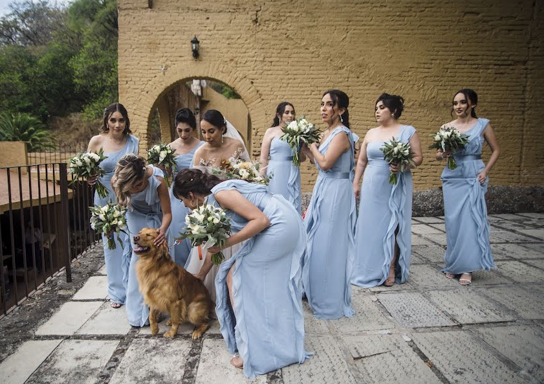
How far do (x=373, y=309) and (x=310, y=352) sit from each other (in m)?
1.21

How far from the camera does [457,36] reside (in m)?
9.18

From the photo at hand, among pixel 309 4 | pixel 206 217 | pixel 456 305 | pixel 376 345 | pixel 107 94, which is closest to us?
pixel 206 217

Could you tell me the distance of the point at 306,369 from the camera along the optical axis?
116 inches

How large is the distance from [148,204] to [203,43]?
654 centimetres

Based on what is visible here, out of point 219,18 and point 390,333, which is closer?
point 390,333

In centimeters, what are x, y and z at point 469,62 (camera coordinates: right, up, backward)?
(485, 317, -926)

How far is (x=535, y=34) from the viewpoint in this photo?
30.4 ft

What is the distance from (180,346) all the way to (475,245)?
3.83 metres

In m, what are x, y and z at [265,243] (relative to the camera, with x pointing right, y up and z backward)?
(-0.05, -0.39, -2.85)

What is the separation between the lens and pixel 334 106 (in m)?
3.87

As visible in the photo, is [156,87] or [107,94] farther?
[107,94]

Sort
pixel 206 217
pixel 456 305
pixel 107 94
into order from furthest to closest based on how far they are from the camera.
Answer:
pixel 107 94 > pixel 456 305 > pixel 206 217

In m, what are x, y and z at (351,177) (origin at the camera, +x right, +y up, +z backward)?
(0.85, 0.16, -4.05)

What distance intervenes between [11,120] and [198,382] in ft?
65.3

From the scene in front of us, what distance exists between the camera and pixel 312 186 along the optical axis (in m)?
9.67

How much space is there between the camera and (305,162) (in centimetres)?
952

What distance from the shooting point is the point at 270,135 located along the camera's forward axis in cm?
582

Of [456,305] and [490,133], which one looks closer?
[456,305]

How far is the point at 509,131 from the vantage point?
9.55 meters

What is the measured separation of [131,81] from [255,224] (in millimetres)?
7866

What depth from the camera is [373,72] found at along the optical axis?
928 cm

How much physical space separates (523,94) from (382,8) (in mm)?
4144
